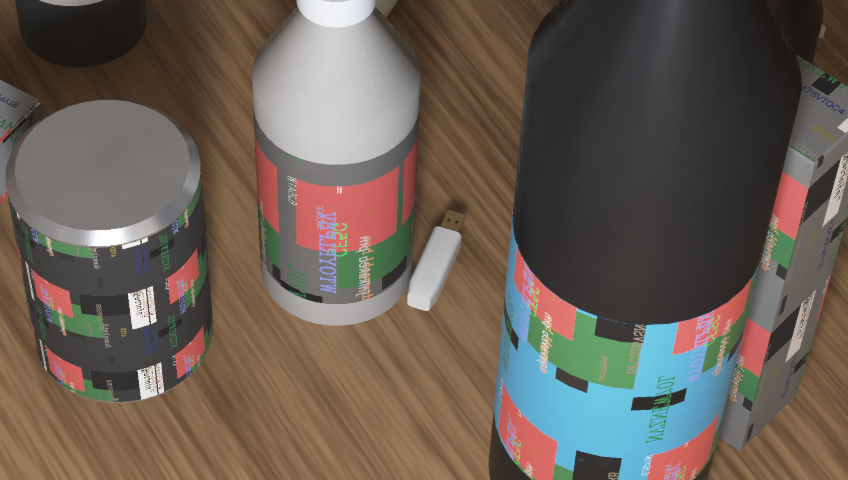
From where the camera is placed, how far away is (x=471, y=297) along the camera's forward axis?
3.041 ft

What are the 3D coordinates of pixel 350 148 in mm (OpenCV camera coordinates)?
(-28, -35, 828)

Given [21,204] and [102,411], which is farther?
[102,411]

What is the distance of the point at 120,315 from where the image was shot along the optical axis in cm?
83.7

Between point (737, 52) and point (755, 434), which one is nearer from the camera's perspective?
point (737, 52)

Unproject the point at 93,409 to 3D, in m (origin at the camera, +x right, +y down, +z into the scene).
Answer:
(-0.135, 0.069, 0.885)

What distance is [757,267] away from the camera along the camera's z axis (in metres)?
0.743

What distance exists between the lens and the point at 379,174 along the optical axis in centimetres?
84.7

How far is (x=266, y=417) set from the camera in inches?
34.83

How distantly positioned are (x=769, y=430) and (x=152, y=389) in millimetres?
253

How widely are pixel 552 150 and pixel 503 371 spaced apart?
14.2cm

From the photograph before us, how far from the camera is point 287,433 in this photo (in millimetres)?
880

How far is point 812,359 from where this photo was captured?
2.991ft

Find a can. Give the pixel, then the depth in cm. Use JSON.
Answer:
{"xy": [112, 248], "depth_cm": 80.5}

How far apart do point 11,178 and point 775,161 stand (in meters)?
0.298

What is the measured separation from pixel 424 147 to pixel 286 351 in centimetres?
12.9

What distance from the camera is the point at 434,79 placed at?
3.303 ft

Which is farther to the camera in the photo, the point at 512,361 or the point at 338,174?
the point at 338,174
